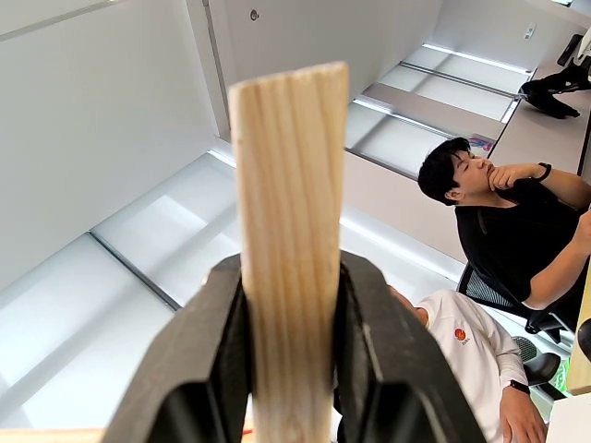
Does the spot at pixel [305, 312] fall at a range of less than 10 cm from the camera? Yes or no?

yes

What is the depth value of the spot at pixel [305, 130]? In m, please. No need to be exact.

0.06

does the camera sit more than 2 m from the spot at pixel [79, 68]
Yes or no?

no

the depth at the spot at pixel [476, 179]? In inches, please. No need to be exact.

38

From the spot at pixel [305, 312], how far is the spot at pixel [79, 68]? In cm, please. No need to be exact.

158

